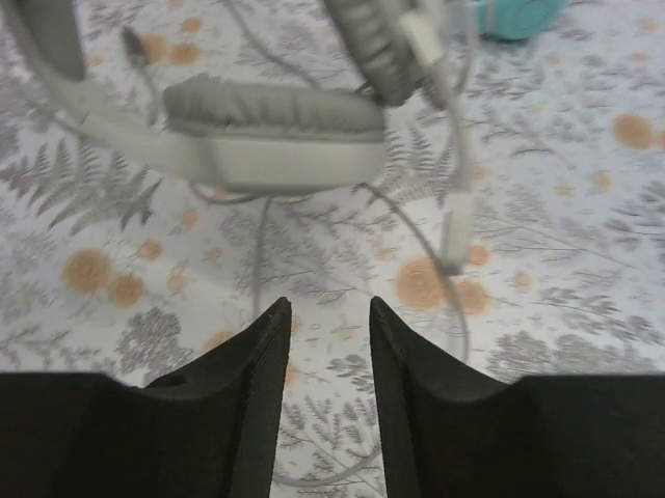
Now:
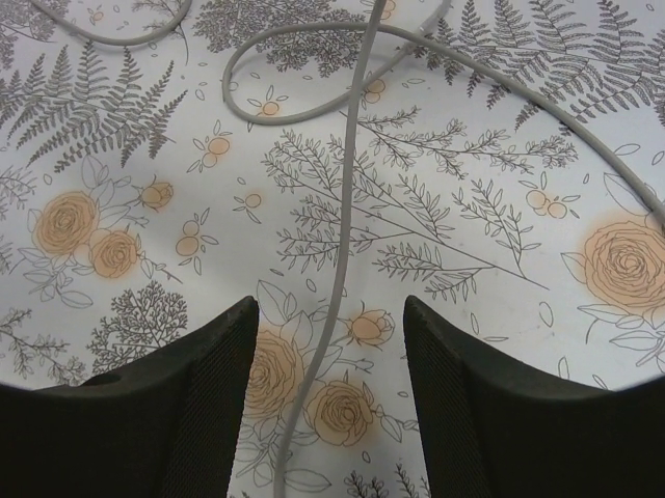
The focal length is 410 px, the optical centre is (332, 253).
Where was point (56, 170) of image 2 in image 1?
[72, 233]
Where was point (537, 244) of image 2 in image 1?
[376, 275]
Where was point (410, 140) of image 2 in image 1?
[308, 215]
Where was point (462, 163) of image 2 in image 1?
[337, 229]
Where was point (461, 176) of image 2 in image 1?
[337, 237]
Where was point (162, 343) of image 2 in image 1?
[166, 344]
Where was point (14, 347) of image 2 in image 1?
[61, 354]
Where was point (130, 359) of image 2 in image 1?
[145, 356]
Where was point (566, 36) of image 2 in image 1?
[394, 152]
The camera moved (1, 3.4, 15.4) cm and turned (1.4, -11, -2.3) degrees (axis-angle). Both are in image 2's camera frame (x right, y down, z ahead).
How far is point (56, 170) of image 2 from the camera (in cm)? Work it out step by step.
Match in image 1: (72, 233)
Lens distortion: small
Without the rotation = (72, 233) rotated by (-1.4, 11, 2.3) degrees = (172, 236)
Shift in x = 172 - 56 = 116 px
Pixels from centre = 172 - 332 = -160 px
Depth = (focal length * move right - pixels from centre * move ahead) / shift = (410 * 1 - (-160) * 15.4) / 116 = (410 - (-2464)) / 116 = 2874 / 116 = 24.8 cm
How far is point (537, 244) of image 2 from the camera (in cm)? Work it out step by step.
Match in image 1: (376, 275)
Lens distortion: small
Without the rotation = (376, 275) rotated by (-1.4, 11, 2.3) degrees = (457, 290)
Shift in x = 457 - 537 = -80 px
Pixels from centre = 457 - 332 = 125 px
Depth = (focal length * move right - pixels from centre * move ahead) / shift = (410 * 1 - 125 * 15.4) / (-80) = (410 - 1925) / (-80) = -1515 / (-80) = 18.9 cm
